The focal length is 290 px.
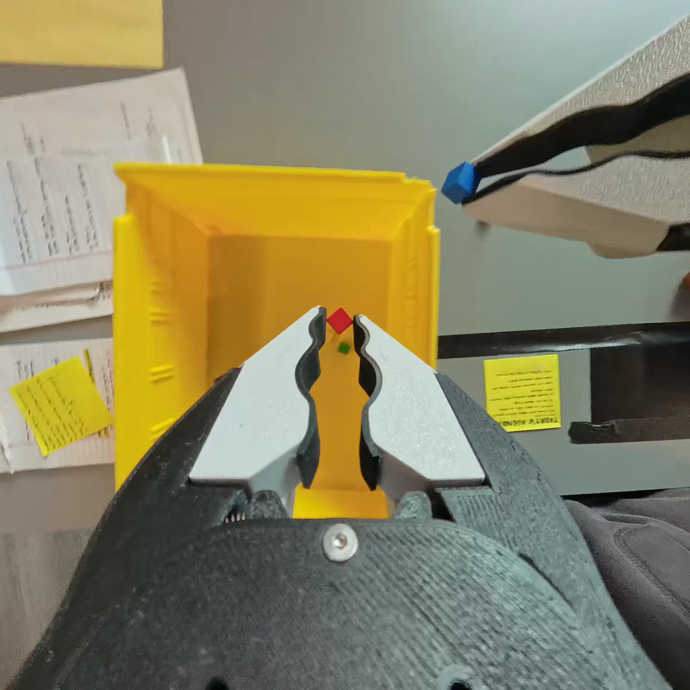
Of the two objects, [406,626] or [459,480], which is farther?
[459,480]

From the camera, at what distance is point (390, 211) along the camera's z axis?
0.756 feet

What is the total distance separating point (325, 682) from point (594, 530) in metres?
0.374

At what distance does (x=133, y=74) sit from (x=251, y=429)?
393 millimetres

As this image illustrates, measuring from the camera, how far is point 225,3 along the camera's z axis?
27.7cm

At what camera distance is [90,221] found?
11.16 inches

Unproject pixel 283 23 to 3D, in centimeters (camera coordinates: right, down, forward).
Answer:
(-5.9, -31.0, 27.9)

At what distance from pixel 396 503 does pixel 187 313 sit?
0.251 m

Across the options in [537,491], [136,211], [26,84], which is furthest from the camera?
[26,84]

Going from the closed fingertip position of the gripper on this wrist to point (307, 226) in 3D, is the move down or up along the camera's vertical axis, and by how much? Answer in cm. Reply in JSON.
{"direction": "up", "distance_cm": 9.4}

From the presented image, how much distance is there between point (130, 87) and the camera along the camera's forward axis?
11.02 inches

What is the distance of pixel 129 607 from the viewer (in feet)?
0.140

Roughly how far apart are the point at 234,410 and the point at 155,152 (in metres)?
0.323

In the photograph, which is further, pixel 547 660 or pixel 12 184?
pixel 12 184

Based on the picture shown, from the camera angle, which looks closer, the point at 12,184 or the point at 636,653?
the point at 636,653

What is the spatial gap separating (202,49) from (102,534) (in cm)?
40.2

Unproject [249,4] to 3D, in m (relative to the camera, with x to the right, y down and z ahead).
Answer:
(-0.091, -0.327, 0.278)

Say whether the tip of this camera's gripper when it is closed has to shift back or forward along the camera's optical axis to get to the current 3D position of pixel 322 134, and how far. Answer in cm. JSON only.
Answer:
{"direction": "forward", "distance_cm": 13.4}

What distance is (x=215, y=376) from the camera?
0.296 meters

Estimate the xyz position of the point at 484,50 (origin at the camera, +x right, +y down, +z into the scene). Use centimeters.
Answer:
(13.7, -28.9, 28.4)

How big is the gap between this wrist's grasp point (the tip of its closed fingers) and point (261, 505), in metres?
0.106

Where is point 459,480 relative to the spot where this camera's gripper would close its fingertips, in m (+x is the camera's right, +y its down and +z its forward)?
(0.025, 0.044, -0.089)

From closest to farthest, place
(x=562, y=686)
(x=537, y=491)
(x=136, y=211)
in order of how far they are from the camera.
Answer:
(x=562, y=686)
(x=537, y=491)
(x=136, y=211)

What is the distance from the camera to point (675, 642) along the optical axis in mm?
209

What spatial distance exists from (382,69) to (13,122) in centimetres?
36.1

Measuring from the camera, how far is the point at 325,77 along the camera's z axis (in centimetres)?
28.3

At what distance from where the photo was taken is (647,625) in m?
0.223
